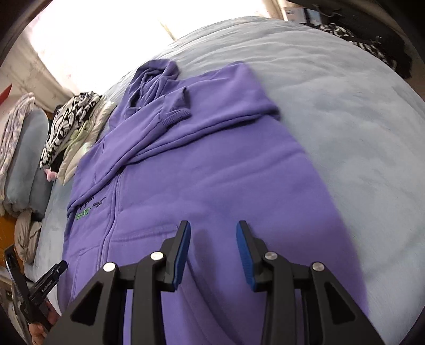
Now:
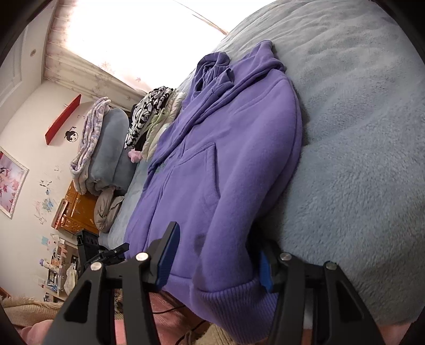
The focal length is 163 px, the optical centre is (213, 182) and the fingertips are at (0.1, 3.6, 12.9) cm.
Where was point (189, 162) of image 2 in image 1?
[136, 246]
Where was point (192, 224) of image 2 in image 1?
out of view
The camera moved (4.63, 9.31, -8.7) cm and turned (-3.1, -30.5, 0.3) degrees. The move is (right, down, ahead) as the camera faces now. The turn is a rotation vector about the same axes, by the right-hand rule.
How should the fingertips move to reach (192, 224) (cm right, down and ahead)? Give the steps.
Same point in image 1: out of view, so can't triangulate
Depth by eye ≈ 14.3 cm
Right of the camera = (x − centre x) × depth ÷ focal length = (192 − 213) × 14.3 ÷ 163 = -1.8 cm
Down from the camera = (y − centre y) × depth ÷ focal length = (224 − 182) × 14.3 ÷ 163 = 3.7 cm
Offset = (right, down, depth) − fingertips = (-1.8, 3.7, 14.3) − (0.1, 3.6, 12.9) = (-1.9, 0.1, 1.4) cm
If I closed now, would that point be between the fingertips? maybe
